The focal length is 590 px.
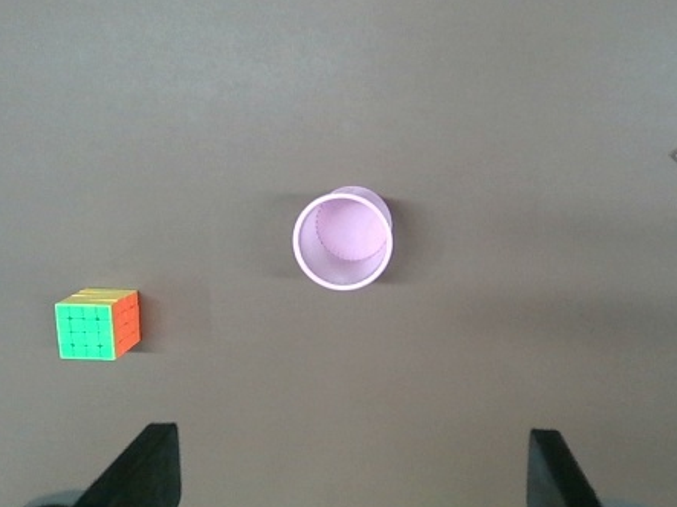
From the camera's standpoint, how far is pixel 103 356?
0.637m

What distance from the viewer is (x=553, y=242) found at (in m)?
0.609

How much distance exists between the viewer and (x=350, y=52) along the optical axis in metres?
0.599

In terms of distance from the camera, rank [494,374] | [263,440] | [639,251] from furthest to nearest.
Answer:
1. [263,440]
2. [494,374]
3. [639,251]

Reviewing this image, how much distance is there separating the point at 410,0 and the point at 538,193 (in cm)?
23.5

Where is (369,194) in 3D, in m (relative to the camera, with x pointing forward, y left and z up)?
(0.608, -0.032, 0.060)

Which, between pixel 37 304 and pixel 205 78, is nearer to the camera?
pixel 205 78

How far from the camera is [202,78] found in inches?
24.55

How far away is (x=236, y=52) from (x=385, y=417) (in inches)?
16.83

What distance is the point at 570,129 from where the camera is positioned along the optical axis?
1.915 feet

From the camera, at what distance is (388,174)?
0.618 meters

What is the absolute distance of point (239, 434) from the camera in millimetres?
701

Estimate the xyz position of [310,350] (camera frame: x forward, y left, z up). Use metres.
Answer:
(0.668, 0.030, -0.108)

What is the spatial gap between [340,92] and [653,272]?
38.1 centimetres

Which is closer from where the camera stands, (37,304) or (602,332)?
(602,332)

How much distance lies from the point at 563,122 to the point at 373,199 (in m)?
0.209

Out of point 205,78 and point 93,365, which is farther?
point 93,365

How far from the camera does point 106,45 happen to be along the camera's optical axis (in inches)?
24.79

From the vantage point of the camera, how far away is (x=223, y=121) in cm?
63.0

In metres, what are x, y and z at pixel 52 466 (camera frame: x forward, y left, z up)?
(0.740, 0.340, -0.254)

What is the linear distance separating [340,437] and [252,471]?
4.45 inches

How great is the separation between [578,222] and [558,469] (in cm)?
52.4

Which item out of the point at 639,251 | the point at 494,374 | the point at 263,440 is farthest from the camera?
the point at 263,440
